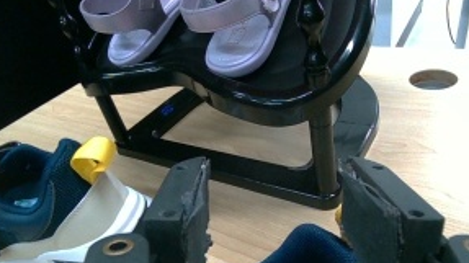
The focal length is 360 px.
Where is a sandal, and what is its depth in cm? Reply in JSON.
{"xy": [245, 18], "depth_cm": 22.7}
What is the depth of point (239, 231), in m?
0.29
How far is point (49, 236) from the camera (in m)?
0.27
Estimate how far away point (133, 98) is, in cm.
52.6
